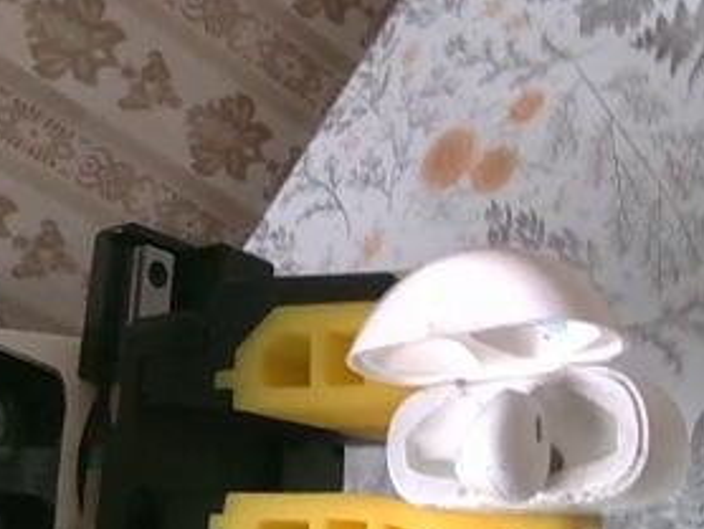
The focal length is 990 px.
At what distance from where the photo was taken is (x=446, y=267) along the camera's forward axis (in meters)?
0.16

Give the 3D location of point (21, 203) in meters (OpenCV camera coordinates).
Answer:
(-0.230, -0.042, 0.682)

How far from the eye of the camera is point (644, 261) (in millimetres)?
434

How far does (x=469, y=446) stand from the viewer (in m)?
0.15

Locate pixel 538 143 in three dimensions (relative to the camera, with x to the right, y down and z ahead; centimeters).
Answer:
(9.7, -6.4, 51.6)

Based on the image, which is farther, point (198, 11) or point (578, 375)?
point (198, 11)

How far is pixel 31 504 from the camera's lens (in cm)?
16.6

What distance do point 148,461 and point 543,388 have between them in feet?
0.27

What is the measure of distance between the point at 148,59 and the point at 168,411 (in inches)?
21.28

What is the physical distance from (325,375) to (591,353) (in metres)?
0.05

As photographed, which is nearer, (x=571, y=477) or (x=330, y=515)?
(x=571, y=477)

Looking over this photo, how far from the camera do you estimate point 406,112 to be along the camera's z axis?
61.6 centimetres

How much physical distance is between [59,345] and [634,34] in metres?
0.38

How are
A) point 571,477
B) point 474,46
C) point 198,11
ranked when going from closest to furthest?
1. point 571,477
2. point 474,46
3. point 198,11

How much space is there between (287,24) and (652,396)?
62.8 centimetres

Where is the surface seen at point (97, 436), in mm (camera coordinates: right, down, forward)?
(-52, 35, 201)

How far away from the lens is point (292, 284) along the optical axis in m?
0.19

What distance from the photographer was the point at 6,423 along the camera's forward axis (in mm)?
160

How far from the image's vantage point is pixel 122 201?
0.72 meters

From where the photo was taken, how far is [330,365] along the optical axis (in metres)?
0.18

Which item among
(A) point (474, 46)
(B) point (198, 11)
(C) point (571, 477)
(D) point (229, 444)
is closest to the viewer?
(C) point (571, 477)

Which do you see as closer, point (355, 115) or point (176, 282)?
point (176, 282)

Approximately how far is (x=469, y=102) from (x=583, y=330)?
0.44m
